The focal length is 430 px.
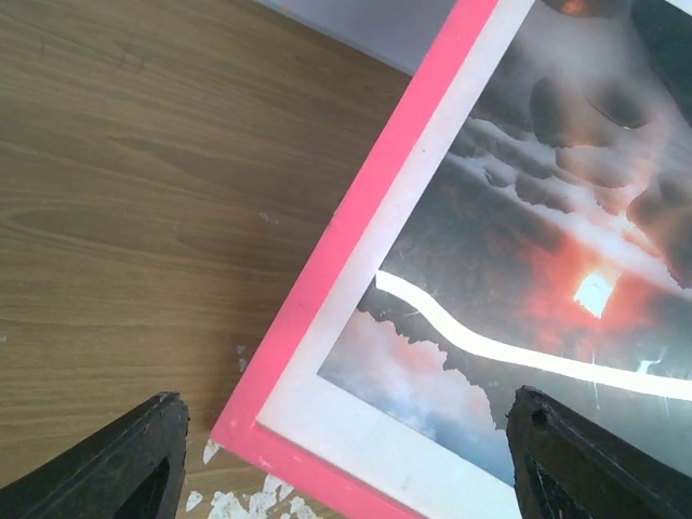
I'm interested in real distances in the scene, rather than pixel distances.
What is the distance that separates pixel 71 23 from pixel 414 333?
341mm

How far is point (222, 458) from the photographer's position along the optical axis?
271 mm

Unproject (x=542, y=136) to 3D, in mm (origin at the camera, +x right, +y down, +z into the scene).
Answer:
(122, -78, 259)

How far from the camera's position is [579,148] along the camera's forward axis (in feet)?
0.85

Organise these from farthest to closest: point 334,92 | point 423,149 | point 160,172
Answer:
point 334,92, point 160,172, point 423,149

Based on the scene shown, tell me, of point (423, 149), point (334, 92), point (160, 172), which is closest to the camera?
point (423, 149)

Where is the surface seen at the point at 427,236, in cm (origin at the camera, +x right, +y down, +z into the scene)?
(5.1, -1.7, 26.1)

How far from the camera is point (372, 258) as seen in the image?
0.849ft

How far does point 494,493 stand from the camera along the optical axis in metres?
0.27

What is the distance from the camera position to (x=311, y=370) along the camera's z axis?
26.3 cm

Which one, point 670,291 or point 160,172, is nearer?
point 670,291

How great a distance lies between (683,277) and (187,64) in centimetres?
40.4

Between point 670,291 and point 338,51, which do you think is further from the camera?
point 338,51

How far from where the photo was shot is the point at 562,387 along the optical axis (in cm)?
26.5

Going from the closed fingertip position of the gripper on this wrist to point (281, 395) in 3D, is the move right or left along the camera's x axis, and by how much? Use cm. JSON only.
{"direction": "left", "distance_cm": 4.0}

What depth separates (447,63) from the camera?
0.25 meters

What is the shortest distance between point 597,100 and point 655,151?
0.05 m

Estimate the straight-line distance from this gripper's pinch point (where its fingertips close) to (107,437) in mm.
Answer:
48

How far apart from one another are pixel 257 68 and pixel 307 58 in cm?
7.3

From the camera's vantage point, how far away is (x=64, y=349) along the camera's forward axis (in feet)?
0.80

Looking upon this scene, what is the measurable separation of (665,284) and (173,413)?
291 mm

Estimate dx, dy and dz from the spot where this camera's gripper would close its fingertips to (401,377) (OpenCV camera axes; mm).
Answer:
(35, 37, 171)

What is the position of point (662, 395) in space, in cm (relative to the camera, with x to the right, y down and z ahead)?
(20.1, 8.3, 26.5)

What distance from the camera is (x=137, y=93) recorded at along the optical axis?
0.33 meters

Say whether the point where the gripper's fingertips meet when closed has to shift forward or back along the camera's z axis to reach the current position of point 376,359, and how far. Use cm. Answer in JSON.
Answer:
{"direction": "forward", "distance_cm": 17.0}

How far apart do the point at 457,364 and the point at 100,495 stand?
0.763ft

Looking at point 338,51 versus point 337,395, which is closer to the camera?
point 337,395
